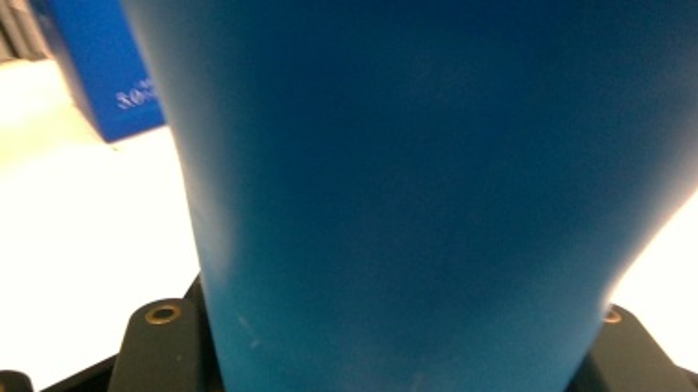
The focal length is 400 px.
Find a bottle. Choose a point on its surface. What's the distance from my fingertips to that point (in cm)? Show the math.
Where the fingertips would meet: pixel (353, 243), depth ≈ 11.2 cm
Bottle: pixel (411, 201), depth ≈ 4.3 cm
Forward = object depth - fingertip depth = 4.3 - 11.2 = -6.9 cm
Right of the fingertips ≈ 0.1 cm
Down from the fingertips ≈ -0.9 cm
Total distance = sqrt(forward^2 + right^2 + down^2) = sqrt((-6.9)^2 + 0.1^2 + (-0.9)^2) = 7.0 cm
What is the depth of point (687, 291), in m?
0.212
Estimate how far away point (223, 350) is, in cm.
7.0
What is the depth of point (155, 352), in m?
0.069
